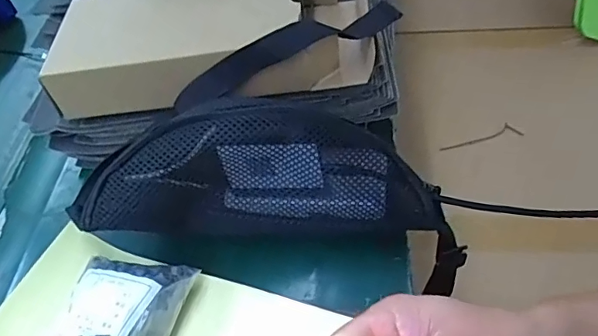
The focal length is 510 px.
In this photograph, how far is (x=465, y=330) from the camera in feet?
0.814

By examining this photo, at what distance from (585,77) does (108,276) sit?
82.9cm

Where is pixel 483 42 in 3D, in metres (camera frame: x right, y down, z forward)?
(0.309, -0.211, 0.878)

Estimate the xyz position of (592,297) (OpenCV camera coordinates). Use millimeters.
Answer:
(180, 80, 314)

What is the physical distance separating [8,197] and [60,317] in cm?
21.6

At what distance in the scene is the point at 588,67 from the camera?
0.866m

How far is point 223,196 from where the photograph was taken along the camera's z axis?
1.353ft

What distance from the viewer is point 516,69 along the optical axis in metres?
0.886

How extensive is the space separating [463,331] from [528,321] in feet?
0.124

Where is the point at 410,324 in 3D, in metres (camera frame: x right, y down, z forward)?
(0.056, 0.079, 0.255)

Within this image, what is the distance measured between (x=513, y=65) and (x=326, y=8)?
48.4 cm

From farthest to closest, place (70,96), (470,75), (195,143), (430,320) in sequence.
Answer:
1. (470,75)
2. (70,96)
3. (195,143)
4. (430,320)

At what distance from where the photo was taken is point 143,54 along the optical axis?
53.8 centimetres

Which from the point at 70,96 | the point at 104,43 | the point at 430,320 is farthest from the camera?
the point at 104,43

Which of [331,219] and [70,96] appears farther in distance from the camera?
[70,96]

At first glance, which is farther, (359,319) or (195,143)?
(195,143)

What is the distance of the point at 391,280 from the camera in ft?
1.339

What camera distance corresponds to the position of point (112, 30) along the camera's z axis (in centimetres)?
52.4

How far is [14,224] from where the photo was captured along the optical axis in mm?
496

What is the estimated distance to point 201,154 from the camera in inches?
15.59

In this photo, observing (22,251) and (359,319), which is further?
(22,251)

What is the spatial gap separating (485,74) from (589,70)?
16.3 cm

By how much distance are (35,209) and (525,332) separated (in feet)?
1.489
